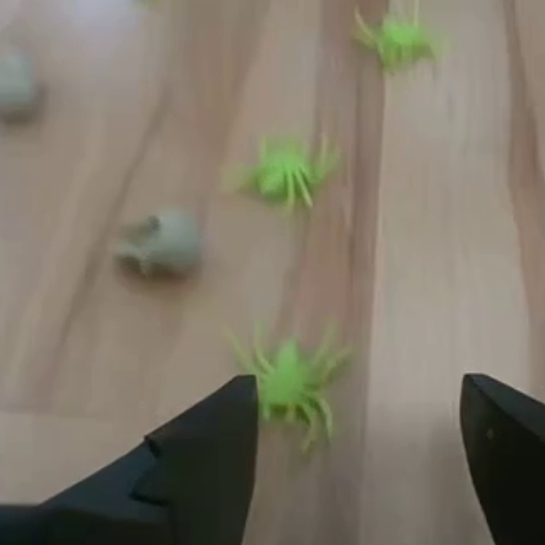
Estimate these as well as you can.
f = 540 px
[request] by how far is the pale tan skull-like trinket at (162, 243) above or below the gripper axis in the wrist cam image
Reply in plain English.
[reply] I'd say 0.9 in up.
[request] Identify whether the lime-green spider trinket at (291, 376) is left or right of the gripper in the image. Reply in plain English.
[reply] Left, that's it.
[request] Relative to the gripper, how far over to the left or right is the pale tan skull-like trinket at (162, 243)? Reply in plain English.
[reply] 1.7 in left, approximately.
